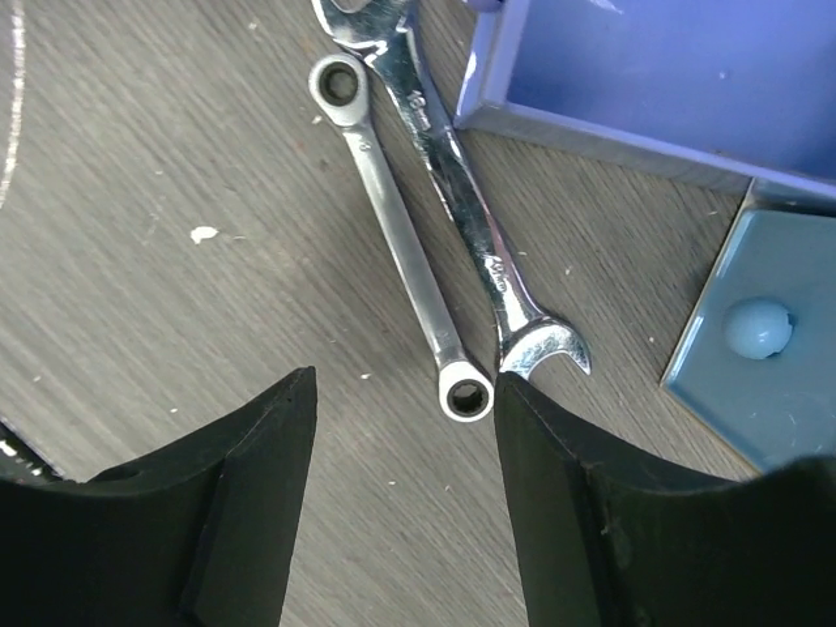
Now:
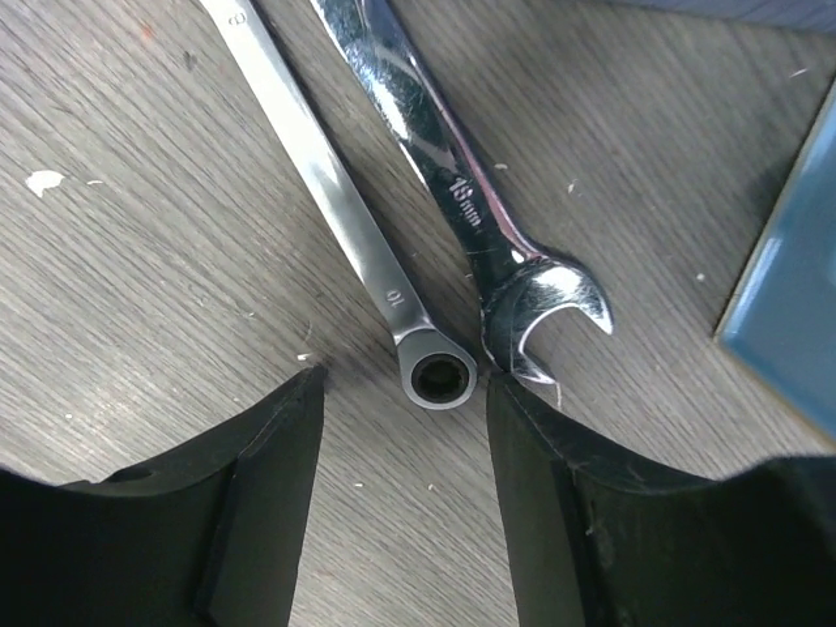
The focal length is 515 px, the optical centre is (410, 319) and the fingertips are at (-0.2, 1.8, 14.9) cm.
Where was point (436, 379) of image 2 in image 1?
[464, 398]
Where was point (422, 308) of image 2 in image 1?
[460, 346]
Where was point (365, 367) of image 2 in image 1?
[410, 387]
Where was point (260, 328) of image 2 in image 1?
[338, 352]
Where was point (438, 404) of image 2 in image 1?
[463, 417]
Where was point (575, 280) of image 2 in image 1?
[567, 334]
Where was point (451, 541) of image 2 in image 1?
[457, 536]
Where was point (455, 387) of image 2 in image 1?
[477, 406]
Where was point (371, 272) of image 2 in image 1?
[428, 318]
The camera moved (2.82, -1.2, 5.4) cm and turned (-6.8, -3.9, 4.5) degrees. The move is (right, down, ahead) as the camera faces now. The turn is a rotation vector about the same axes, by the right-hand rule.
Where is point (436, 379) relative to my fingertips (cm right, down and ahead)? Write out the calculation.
Same point in image 1: (464, 398)
Lens distortion: small
Corrected for the turn = (464, 398) rotated by (6.8, 3.9, -4.5) degrees = (503, 331)
Parallax in x = 503 - 436 = 67 px
Pixels from centre = 503 - 410 = 93 px
Depth = (focal length · move right - pixels from centre · move ahead) / parallax = (515 · 2.82 - 93 · 5.4) / 67 = (1452.3 - 502.2) / 67 = 950.1 / 67 = 14.2 cm
Right of the camera = (x - centre x) · depth / focal length = (436 - 410) · 14.2 / 515 = 0.7 cm
Down from the camera = (y - centre y) · depth / focal length = (379 - 319) · 14.2 / 515 = 1.7 cm
Offset = (right, down, depth) - fingertips = (0.7, 1.7, 14.2) - (-0.2, 1.8, 14.9) = (0.9, -0.1, -0.7) cm
If I closed now, would that point be between the fingertips? yes
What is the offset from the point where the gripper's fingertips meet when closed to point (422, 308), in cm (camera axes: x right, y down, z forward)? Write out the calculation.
Same point in image 1: (460, 346)
Lens distortion: small
Corrected for the turn = (460, 346) rotated by (6.8, 3.9, -4.5) degrees = (495, 279)
Parallax in x = 495 - 422 = 73 px
Pixels from centre = 495 - 410 = 85 px
Depth = (focal length · move right - pixels from centre · move ahead) / parallax = (515 · 2.82 - 85 · 5.4) / 73 = (1452.3 - 459) / 73 = 993.3 / 73 = 13.6 cm
Right of the camera = (x - centre x) · depth / focal length = (422 - 410) · 13.6 / 515 = 0.3 cm
Down from the camera = (y - centre y) · depth / focal length = (308 - 319) · 13.6 / 515 = -0.3 cm
Offset = (right, down, depth) - fingertips = (0.3, -0.3, 13.6) - (-0.2, 1.8, 14.9) = (0.5, -2.1, -1.3) cm
If I closed now, would that point be between the fingertips? no
